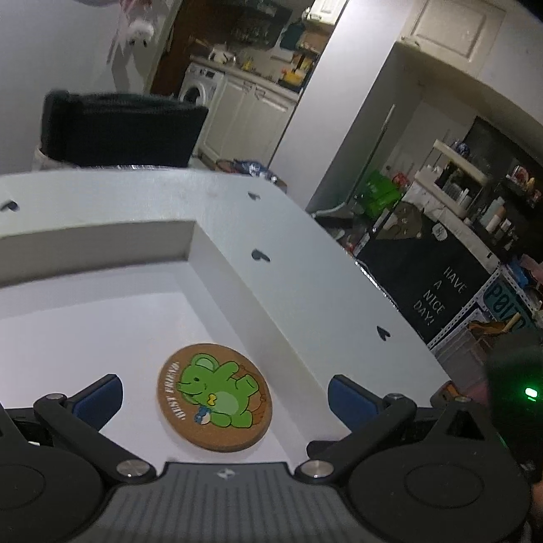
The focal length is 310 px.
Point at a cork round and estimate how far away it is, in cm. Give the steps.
Position in the image: (213, 397)
Edges: (163, 365), (266, 430)
Size in the image = √((266 − 163)² + (430 − 365)²) = 122 px
Real size ≈ 9.8 cm
Distance = focal length × real size ÷ size in the image = 310 × 9.8 ÷ 122 = 24.9 cm
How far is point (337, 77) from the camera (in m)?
1.293
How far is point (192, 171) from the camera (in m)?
0.541
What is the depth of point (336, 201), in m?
1.769
